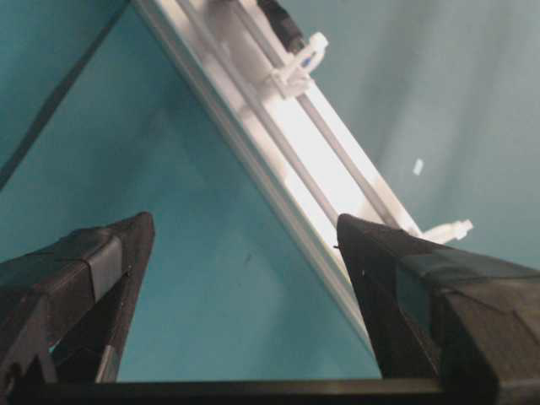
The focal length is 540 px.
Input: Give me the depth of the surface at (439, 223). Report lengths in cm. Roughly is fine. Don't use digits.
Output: thirty-five centimetres
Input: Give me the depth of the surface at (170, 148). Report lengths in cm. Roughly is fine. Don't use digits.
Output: thirty centimetres
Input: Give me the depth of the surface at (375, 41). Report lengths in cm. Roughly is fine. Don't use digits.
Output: thirty-eight centimetres
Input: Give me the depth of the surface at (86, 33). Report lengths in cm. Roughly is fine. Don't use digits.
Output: thirty-one centimetres
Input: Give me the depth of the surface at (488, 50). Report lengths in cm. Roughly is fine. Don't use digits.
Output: forty-one centimetres
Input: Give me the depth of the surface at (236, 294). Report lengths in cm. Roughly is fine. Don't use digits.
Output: twenty-nine centimetres
